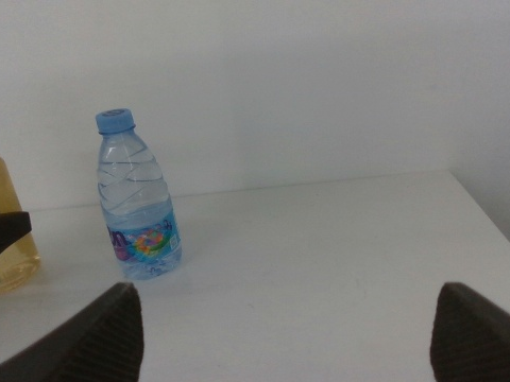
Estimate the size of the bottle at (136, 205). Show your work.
Real size ~ 16.6 cm
Endpoints: (112, 109), (154, 276)
Size in the image = sqrt((154 - 112)**2 + (276 - 109)**2) = 172 px
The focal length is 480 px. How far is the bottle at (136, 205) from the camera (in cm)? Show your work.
Depth = focal length * real size / size in the image = 480 * 16.6 / 172 = 46.3 cm
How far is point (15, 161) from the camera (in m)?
0.649
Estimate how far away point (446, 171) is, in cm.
63.7
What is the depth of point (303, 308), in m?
0.413
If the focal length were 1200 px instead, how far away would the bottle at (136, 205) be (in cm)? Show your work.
Depth = focal length * real size / size in the image = 1200 * 16.6 / 172 = 115.8 cm
